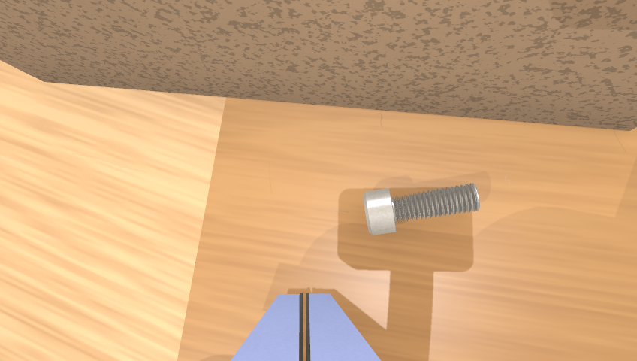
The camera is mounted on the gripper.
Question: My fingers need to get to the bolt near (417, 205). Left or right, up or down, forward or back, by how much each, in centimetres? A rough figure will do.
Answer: right 4, then up 3, then forward 1

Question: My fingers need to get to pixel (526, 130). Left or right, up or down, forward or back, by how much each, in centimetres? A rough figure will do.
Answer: right 8, then up 5, then forward 3

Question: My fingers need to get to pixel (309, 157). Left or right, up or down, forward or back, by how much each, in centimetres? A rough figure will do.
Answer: right 0, then up 4, then forward 4

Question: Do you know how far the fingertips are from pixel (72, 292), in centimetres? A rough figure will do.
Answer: 10

